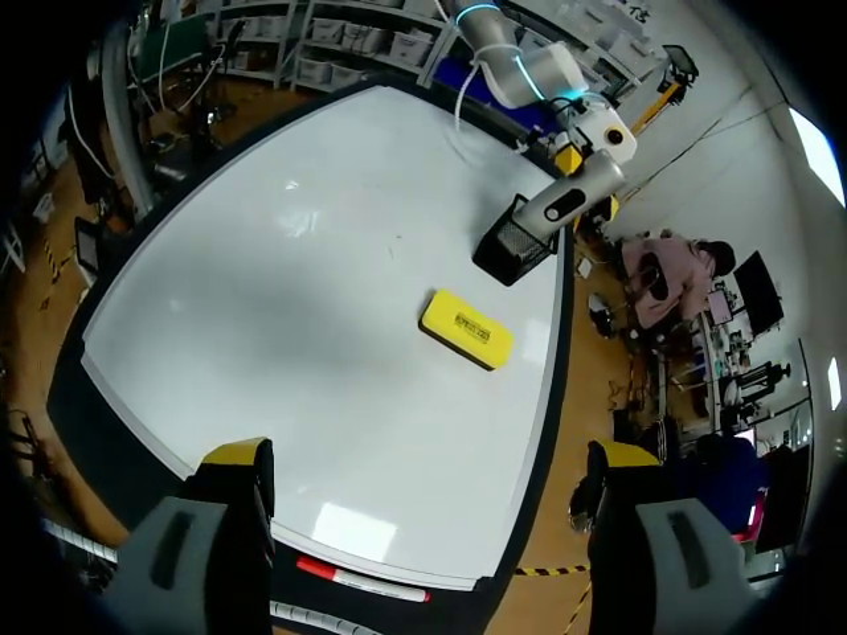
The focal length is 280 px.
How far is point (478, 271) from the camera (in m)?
0.385
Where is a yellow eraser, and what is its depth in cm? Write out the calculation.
Position in the image: (451, 320)
Endpoints: (427, 305), (509, 357)
Apparent size = √((509 - 427)² + (357 - 305)²) = 97 px
Physical size ≈ 11.3 cm
Depth = focal length · physical size / apparent size = 280 · 11.3 / 97 = 32.6 cm
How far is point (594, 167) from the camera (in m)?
0.223
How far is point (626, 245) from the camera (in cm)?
149.8
